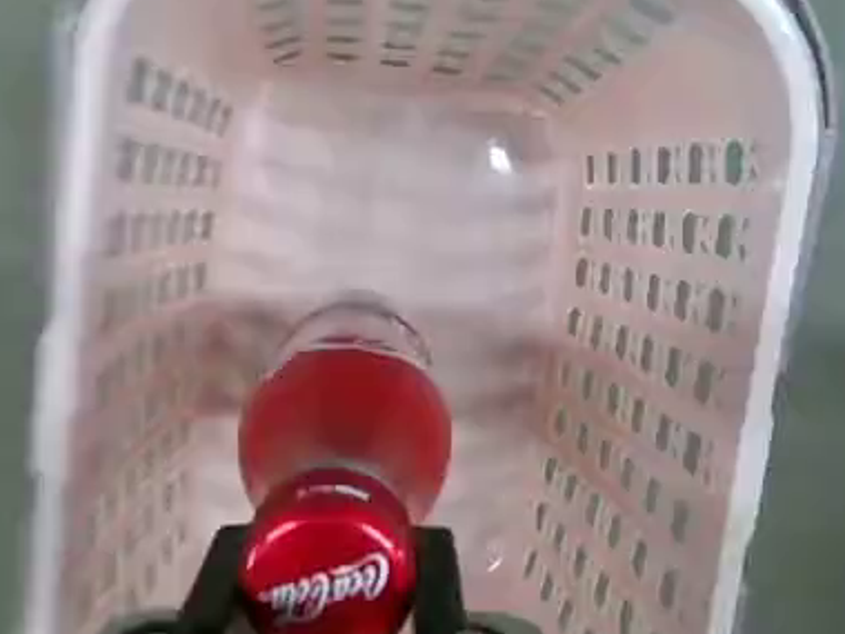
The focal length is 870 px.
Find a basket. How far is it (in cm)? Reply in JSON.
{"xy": [510, 96], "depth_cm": 37.7}
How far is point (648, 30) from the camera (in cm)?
25.8
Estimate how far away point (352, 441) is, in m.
0.181
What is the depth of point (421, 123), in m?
0.383
